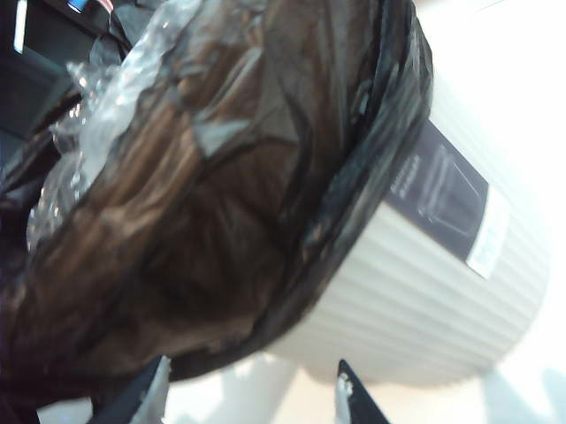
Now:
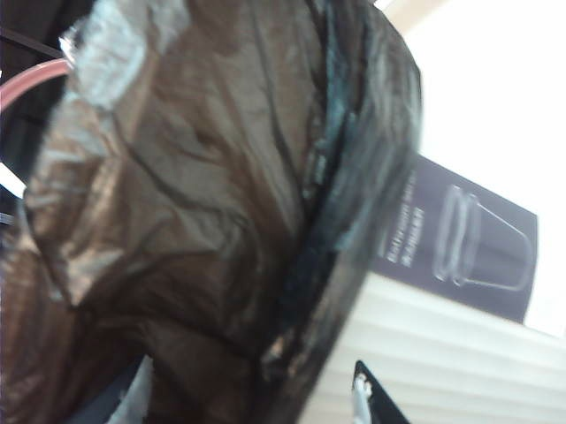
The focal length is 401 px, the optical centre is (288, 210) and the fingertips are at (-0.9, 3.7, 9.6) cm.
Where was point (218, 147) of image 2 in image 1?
[312, 62]
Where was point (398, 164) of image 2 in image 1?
[419, 113]
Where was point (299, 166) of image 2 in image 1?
[350, 97]
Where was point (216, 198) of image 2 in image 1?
[301, 104]
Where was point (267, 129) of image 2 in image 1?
[344, 58]
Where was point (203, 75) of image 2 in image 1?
[318, 1]
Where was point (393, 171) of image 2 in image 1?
[415, 117]
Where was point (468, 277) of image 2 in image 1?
[438, 217]
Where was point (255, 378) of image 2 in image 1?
[291, 259]
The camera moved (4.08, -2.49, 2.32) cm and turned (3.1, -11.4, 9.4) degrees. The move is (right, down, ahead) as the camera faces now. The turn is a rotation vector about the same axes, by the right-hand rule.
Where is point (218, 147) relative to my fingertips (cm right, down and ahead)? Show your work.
In image 1: (312, 62)
Lens distortion: small
Corrected for the turn = (312, 62) rotated by (-3.1, 11.4, -9.4) degrees = (369, 74)
Shift in x = 369 - 218 = 151 px
Pixels from centre = 369 - 288 = 81 px
Depth = (focal length * move right - pixels from centre * move ahead) / shift = (401 * 4.08 - 81 * 2.32) / 151 = (1636.08 - 187.92) / 151 = 1448.16 / 151 = 9.6 cm
Right of the camera = (x - centre x) * depth / focal length = (218 - 288) * 9.6 / 401 = -1.7 cm
Down from the camera = (y - centre y) * depth / focal length = (147 - 210) * 9.6 / 401 = -1.5 cm
From the fingertips = (right, down, depth) - fingertips = (-1.7, -1.5, 9.6) - (-0.9, 3.7, 9.6) = (-0.8, -5.2, 0.0) cm
If I closed now, would that point be between the fingertips? no
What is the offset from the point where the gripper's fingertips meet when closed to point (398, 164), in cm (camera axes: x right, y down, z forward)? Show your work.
In image 1: (419, 113)
Lens distortion: small
Corrected for the turn = (419, 113) rotated by (-3.1, 11.4, -9.4) degrees = (494, 100)
Shift in x = 494 - 398 = 96 px
Pixels from centre = 494 - 288 = 206 px
Depth = (focal length * move right - pixels from centre * move ahead) / shift = (401 * 4.08 - 206 * 2.32) / 96 = (1636.08 - 477.92) / 96 = 1158.16 / 96 = 12.1 cm
Right of the camera = (x - centre x) * depth / focal length = (398 - 288) * 12.1 / 401 = 3.3 cm
Down from the camera = (y - centre y) * depth / focal length = (164 - 210) * 12.1 / 401 = -1.4 cm
From the fingertips = (right, down, depth) - fingertips = (3.3, -1.4, 12.1) - (-0.9, 3.7, 9.6) = (4.2, -5.1, 2.5) cm
If I closed now, would that point be between the fingertips? no
